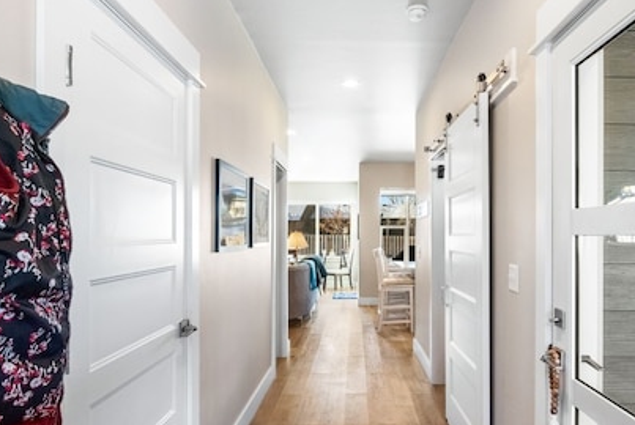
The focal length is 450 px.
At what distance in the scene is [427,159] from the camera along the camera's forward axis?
4.08 meters

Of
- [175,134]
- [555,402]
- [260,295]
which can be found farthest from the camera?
[260,295]

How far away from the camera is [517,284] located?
1.81 metres

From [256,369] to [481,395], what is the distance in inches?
67.9

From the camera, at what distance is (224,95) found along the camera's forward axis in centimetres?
259

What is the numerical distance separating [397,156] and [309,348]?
12.9ft

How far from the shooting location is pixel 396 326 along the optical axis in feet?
20.2

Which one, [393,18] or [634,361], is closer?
[634,361]

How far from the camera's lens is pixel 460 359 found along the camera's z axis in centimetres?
262

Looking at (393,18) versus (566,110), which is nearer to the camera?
(566,110)

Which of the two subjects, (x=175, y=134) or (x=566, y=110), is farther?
(x=175, y=134)

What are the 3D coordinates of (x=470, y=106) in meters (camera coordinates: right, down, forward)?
(0.86, -0.59, 2.46)

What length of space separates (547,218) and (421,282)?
3001 mm

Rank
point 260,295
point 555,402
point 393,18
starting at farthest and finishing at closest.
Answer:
point 260,295, point 393,18, point 555,402

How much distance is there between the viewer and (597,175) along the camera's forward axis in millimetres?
1276

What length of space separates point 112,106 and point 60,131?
29 centimetres

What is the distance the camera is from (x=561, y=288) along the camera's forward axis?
56.1 inches

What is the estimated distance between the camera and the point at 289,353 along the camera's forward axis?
4815mm

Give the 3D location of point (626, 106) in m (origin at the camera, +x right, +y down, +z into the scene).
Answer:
(0.86, -0.29, 1.18)

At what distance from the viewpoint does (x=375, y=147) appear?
6840 millimetres

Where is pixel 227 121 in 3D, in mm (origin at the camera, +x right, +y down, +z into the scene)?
(-495, -503, 2630)

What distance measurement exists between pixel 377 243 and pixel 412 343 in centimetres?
340

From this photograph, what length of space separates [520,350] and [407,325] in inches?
180
